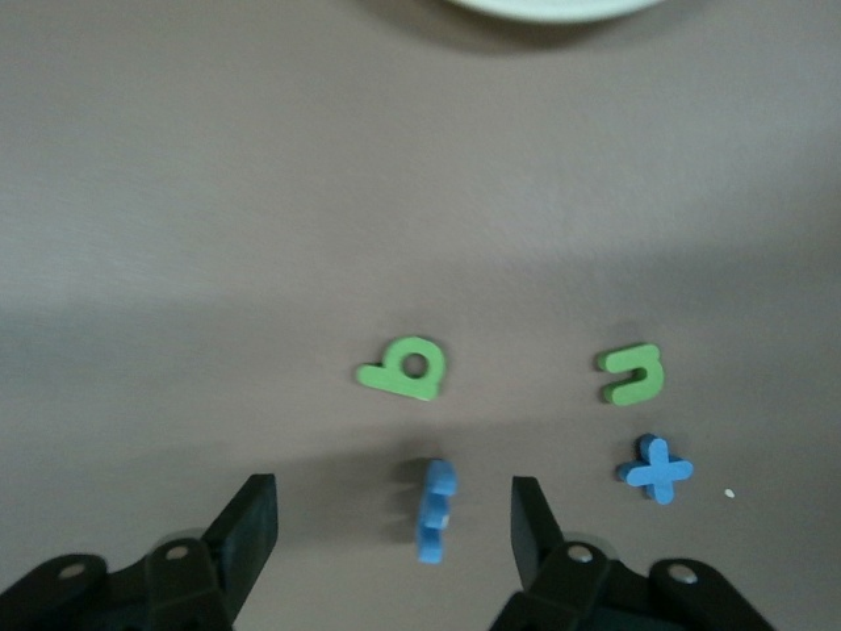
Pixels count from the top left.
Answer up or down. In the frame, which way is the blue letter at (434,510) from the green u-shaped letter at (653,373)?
Down
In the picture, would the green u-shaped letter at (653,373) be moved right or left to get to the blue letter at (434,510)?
Left
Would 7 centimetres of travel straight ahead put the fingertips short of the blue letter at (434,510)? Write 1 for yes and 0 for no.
0
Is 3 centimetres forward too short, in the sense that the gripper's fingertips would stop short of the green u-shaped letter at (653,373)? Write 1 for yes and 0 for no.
1
